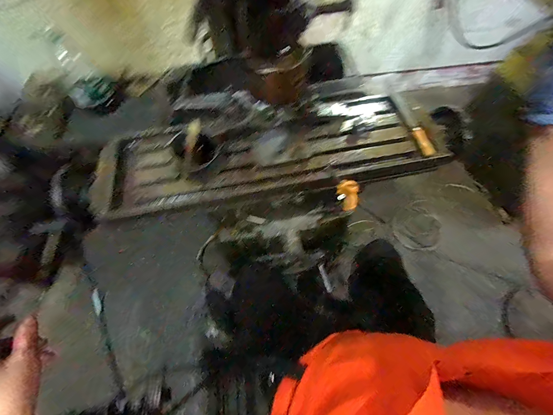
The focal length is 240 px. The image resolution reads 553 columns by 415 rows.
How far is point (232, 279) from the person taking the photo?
761mm

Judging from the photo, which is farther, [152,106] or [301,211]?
[152,106]

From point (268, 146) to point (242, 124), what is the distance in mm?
80

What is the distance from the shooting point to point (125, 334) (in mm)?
553

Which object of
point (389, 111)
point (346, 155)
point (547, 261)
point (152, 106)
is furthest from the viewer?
point (152, 106)

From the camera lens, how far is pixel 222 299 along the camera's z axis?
0.728 meters

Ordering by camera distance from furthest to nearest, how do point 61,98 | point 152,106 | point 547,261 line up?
1. point 152,106
2. point 61,98
3. point 547,261

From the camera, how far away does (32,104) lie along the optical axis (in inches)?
45.52

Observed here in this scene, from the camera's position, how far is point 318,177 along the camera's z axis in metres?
0.568

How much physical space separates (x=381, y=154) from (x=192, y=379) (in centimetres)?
70.3

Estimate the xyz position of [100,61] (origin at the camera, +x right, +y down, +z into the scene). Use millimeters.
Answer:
(-921, -766, 1281)

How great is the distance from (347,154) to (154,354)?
0.655 meters

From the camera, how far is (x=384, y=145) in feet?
1.950

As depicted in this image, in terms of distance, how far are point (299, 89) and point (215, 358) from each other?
713 mm

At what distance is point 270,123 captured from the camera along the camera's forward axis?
0.590m

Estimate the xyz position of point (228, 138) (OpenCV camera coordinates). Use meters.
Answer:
(-0.113, -0.163, 0.576)

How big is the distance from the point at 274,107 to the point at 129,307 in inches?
23.66

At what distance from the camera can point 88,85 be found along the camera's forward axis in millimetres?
1283

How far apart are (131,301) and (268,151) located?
1.655ft

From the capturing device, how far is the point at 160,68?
55.01 inches

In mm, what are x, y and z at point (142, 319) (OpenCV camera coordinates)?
(-330, 275, 600)

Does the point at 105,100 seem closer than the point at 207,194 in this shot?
No
